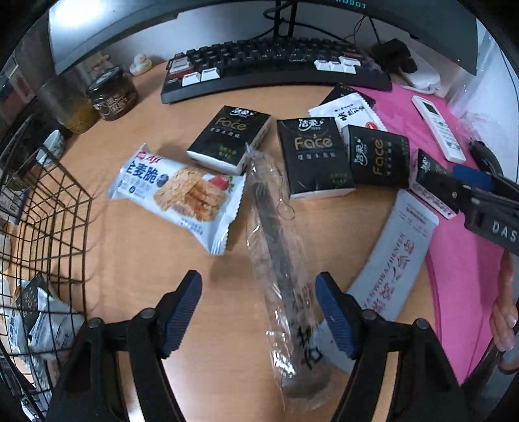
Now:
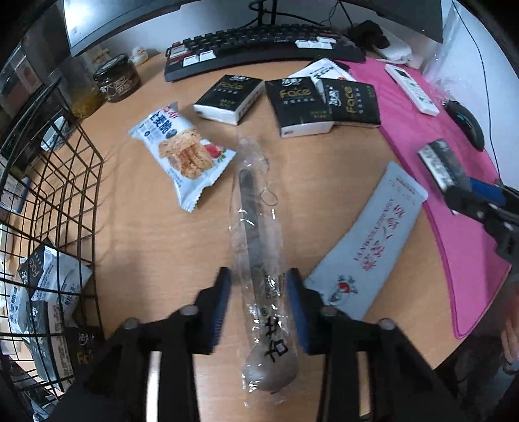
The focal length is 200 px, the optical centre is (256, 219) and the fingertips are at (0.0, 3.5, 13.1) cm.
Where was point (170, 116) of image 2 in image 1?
[151, 162]
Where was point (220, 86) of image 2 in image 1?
[219, 125]
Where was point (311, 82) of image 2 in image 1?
[334, 126]
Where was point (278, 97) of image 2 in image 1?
[291, 148]
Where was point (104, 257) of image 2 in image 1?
[95, 308]
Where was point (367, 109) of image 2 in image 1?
[397, 171]
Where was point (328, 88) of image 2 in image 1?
[355, 141]
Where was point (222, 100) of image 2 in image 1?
[221, 147]
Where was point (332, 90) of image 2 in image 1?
[360, 144]
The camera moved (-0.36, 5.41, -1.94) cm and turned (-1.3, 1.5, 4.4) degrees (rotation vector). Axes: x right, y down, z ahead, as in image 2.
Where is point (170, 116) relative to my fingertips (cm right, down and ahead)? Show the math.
Match in image 1: (151, 162)
Lens distortion: too large to triangulate
Estimated depth ≈ 14.5 cm
Right of the camera ≈ -7.4 cm
Down from the camera ≈ -8.9 cm
From the fingertips = (right, down, depth) − fingertips = (-7.4, -8.9, 14.5) − (0.0, 3.5, 13.1) = (-7.4, -12.4, 1.4) cm
Would closing now pinch that exact spot? no
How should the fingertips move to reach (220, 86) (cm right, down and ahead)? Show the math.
Match in image 1: (219, 125)
Lens distortion: too large to triangulate
Estimated depth ≈ 17.3 cm
Right of the camera ≈ -3.7 cm
Down from the camera ≈ -13.9 cm
From the fingertips = (right, down, depth) − fingertips = (-3.7, -13.9, 17.3) − (0.0, 3.5, 13.1) = (-3.7, -17.4, 4.2) cm
Would closing now pinch that exact spot? no
